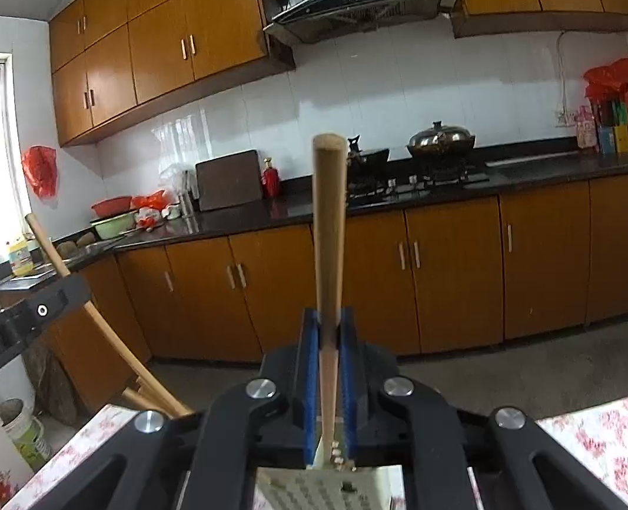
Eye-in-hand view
Along the viewing direction, how far away is the spot at (232, 156)? 1.97 meters
How far is the spot at (490, 211) from me, looking through this camera? 1.24 meters
How far into the scene is the spot at (35, 99), counting from the camera? 1.68 meters
Estimate the camera's range to the spot at (262, 252). 1.53 meters
From this vantage point, how far off is the spot at (280, 283)? 1.56 meters
Depth reading at the spot at (604, 260)? 1.16 meters
Say the depth of the spot at (254, 59). 1.46 meters
